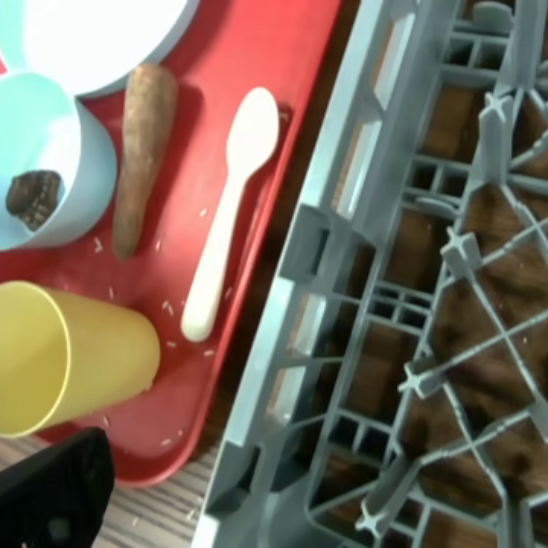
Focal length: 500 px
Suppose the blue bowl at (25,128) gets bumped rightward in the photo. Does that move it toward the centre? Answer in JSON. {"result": "yes"}
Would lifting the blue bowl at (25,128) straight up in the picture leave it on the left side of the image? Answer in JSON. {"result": "yes"}
